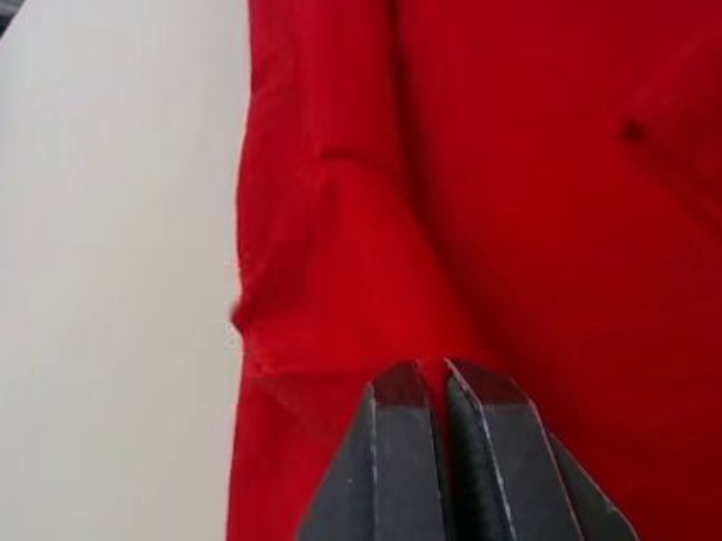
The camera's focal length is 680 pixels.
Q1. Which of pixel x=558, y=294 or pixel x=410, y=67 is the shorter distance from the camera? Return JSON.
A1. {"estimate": "pixel x=558, y=294"}

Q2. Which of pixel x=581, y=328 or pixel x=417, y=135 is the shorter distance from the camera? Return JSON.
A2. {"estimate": "pixel x=581, y=328"}

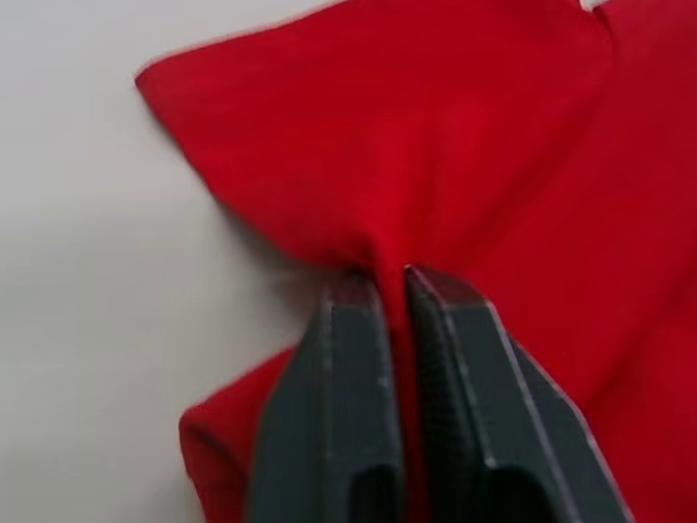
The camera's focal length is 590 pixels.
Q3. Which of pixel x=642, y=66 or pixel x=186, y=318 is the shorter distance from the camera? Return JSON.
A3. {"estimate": "pixel x=186, y=318"}

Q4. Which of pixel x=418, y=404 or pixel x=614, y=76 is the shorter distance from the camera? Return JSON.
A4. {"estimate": "pixel x=418, y=404"}

